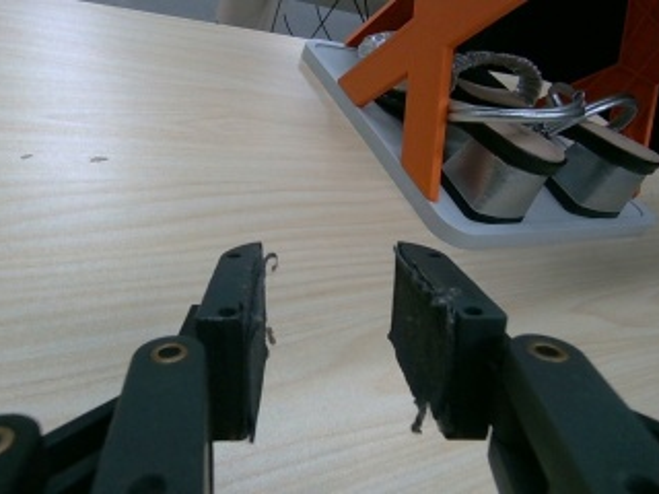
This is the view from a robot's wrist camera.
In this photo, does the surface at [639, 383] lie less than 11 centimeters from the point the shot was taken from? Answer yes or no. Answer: no
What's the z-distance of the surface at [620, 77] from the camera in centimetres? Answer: Depth: 39.7 centimeters.
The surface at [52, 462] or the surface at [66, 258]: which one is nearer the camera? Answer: The surface at [52, 462] is closer to the camera.
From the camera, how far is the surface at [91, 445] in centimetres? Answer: About 6.2 centimeters.
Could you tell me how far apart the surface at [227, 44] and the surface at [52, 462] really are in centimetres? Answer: Roughly 37.8 centimeters in a straight line.
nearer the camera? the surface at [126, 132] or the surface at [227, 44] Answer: The surface at [126, 132] is nearer.
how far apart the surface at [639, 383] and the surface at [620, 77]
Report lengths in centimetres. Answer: The distance is about 27.3 centimeters.
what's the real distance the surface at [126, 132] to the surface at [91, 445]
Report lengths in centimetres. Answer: That's roughly 22.0 centimeters.
